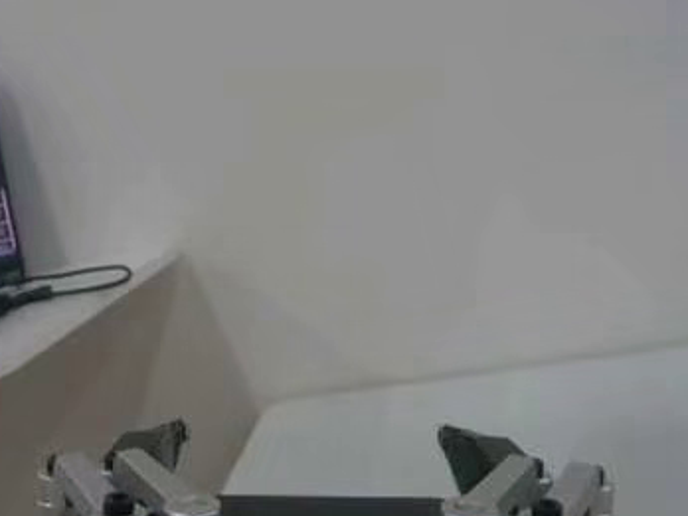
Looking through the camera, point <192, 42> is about 700 millimeters away.
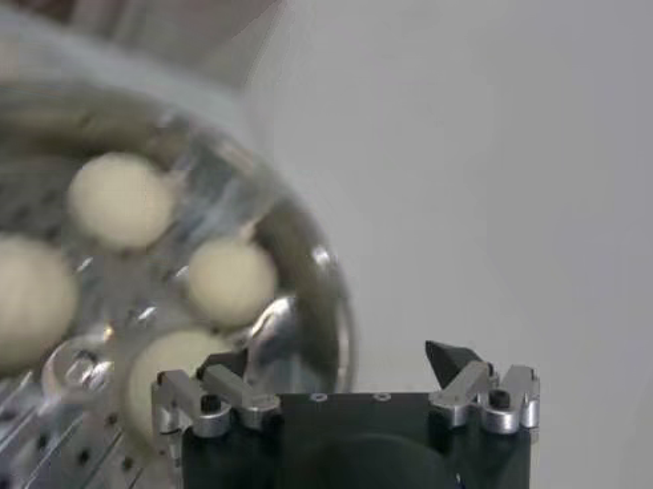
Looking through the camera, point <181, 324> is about 330 millimeters away.
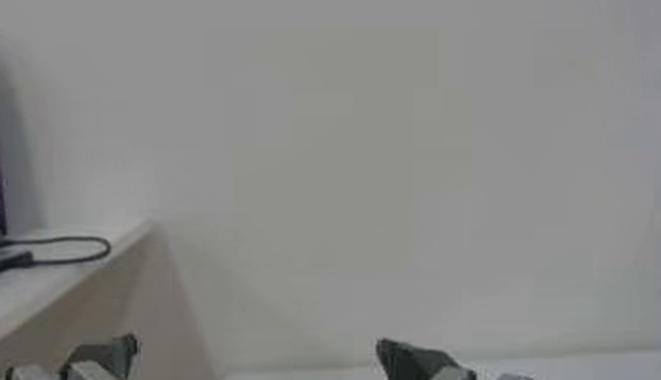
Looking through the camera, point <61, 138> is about 735 millimeters away.
